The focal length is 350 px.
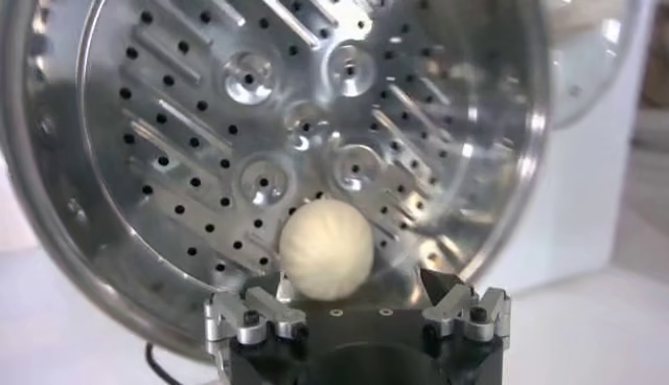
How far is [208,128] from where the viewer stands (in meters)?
0.236

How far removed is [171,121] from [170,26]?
58 millimetres

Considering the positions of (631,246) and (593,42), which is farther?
(631,246)

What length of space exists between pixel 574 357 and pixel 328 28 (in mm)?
517

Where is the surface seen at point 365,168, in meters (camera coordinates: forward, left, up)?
(0.278, -0.023, 0.024)

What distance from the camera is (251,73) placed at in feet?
0.768

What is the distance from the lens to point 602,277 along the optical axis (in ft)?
2.007

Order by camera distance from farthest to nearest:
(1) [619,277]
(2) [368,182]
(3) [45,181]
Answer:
(1) [619,277] > (2) [368,182] > (3) [45,181]

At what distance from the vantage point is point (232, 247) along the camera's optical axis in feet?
0.868

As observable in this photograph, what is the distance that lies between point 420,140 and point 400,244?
90 mm

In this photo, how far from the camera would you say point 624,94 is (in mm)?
527

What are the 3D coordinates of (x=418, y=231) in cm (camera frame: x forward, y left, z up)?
(30.1, -7.1, -2.9)

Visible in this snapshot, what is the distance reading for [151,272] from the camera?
9.27 inches

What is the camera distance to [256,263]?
0.274 m

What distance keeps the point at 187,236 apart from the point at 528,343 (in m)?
0.484

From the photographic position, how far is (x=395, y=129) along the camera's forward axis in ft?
0.911

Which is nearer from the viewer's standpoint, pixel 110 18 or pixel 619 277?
pixel 110 18

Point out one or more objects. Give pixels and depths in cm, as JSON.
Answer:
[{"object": "steamer", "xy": [313, 136], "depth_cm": 25.8}]
